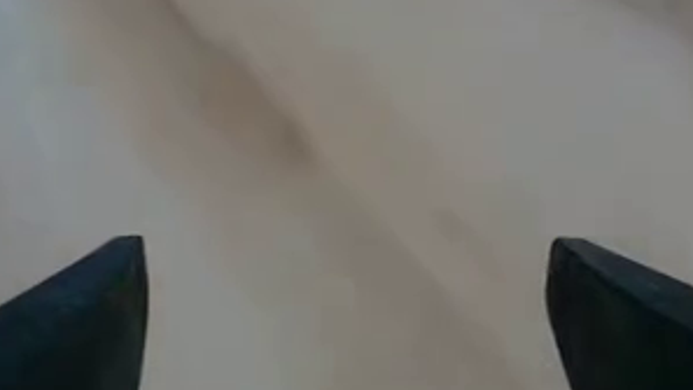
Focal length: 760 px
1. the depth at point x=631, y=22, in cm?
24.4 cm
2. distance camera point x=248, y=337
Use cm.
19.4 cm
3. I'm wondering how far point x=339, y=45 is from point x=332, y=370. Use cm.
12.3 cm
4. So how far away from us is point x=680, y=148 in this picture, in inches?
8.2 in
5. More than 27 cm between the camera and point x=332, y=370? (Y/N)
N
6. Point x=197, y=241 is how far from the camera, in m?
0.217 m
